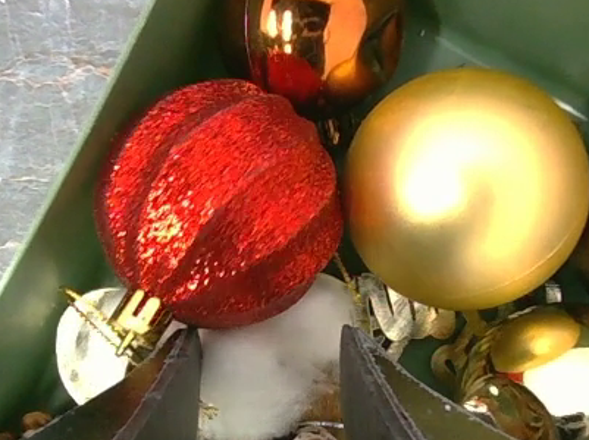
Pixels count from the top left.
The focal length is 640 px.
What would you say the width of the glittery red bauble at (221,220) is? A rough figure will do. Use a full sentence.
The glittery red bauble at (221,220) has a width of 5 cm.

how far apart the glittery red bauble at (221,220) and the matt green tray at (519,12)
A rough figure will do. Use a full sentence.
A string stretched from the glittery red bauble at (221,220) to the matt green tray at (519,12) would measure 9 cm.

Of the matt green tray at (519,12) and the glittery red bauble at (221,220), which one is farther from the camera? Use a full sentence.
Comparing how far the glittery red bauble at (221,220) and the matt green tray at (519,12) are from the camera, the farther is the matt green tray.

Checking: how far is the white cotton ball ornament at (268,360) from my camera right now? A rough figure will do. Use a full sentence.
The white cotton ball ornament at (268,360) has a depth from the camera of 15 cm.

